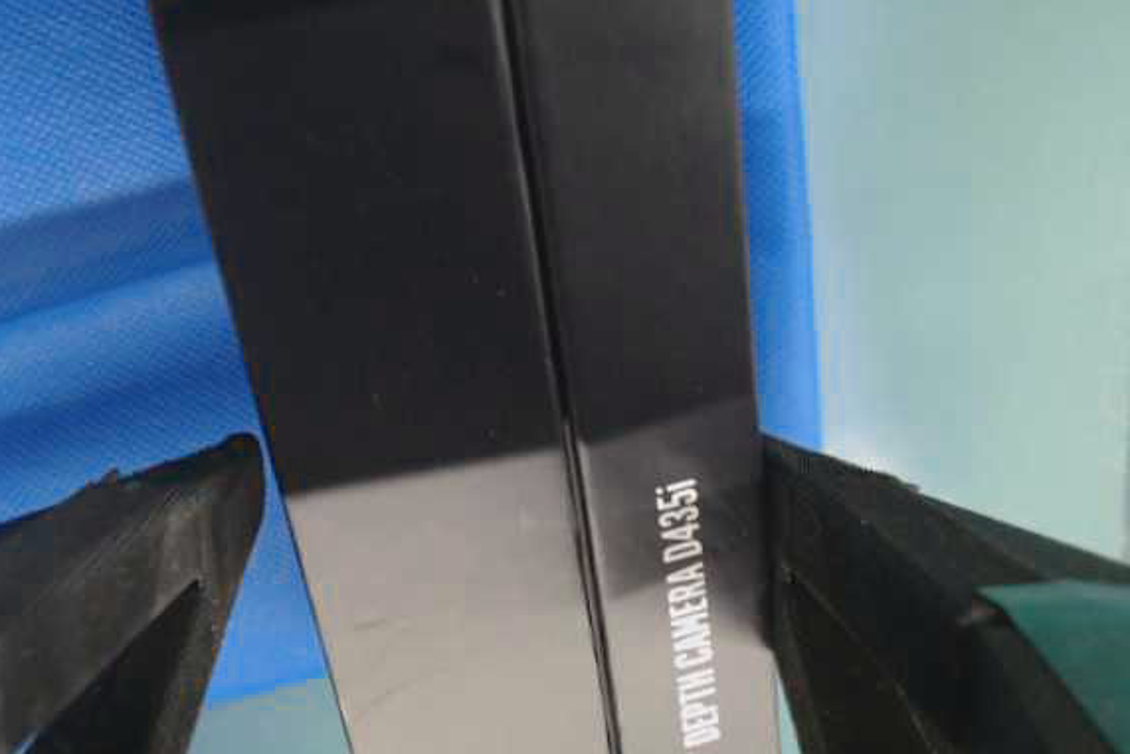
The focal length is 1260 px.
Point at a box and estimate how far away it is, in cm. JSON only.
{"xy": [436, 347], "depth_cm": 12.6}
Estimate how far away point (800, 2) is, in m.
0.207
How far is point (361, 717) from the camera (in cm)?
14.4
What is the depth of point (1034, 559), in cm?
11.1
